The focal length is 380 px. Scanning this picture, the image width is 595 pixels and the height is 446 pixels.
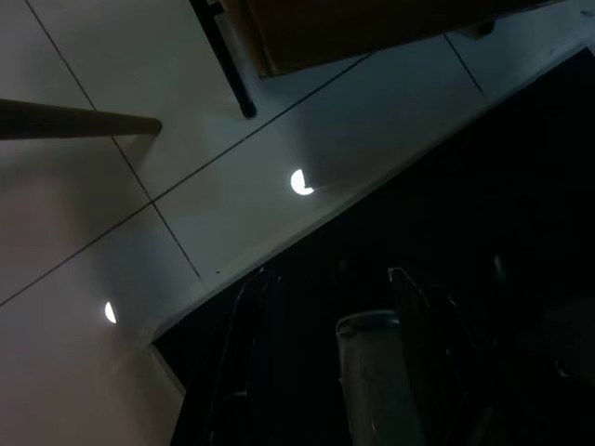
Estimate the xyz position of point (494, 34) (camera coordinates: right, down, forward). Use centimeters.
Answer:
(33.4, -33.4, 64.8)

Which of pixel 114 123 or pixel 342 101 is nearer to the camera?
pixel 114 123

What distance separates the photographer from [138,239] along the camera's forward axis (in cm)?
70.9

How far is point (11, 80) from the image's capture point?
0.698 meters

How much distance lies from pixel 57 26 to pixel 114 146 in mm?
248

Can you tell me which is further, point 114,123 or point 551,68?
point 551,68

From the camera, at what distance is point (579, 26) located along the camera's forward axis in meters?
0.636

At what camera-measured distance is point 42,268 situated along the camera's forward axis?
0.721 metres

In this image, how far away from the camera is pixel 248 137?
68.5 cm

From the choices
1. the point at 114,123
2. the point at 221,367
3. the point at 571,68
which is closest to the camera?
the point at 221,367

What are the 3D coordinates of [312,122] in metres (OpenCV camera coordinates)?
(0.017, -0.186, 0.675)

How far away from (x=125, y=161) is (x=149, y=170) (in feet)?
0.161

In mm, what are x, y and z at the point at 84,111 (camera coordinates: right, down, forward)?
(-299, -156, 503)

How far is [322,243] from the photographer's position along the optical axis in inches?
26.95

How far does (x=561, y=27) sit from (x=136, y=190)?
2.654 ft

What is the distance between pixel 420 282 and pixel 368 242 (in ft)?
1.938

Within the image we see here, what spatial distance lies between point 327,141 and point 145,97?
347mm

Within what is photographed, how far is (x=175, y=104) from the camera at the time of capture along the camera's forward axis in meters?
0.683

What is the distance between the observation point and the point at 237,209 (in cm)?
69.4

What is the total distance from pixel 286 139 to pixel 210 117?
5.79 inches

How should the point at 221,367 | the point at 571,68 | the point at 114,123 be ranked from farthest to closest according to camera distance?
the point at 571,68 > the point at 114,123 > the point at 221,367

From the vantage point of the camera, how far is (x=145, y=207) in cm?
70.3

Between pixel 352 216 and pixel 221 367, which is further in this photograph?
pixel 352 216
